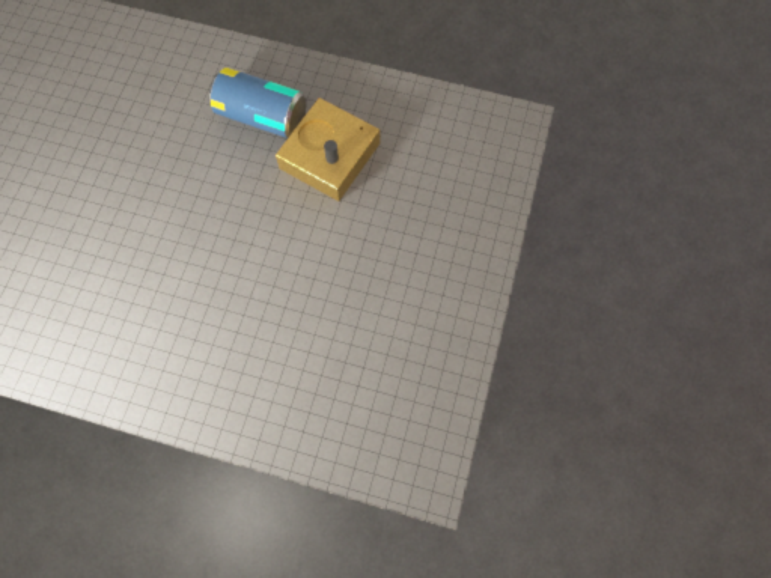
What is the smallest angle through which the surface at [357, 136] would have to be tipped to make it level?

1 degree

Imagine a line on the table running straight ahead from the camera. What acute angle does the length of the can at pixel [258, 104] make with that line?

69 degrees

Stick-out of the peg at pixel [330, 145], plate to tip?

31 mm

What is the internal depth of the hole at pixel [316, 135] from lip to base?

6 mm

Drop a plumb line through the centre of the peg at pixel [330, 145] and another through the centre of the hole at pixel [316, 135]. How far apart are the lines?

43 mm

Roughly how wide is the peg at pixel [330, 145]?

18 mm

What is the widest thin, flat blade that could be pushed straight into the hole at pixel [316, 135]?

50 mm

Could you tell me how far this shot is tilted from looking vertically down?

20 degrees

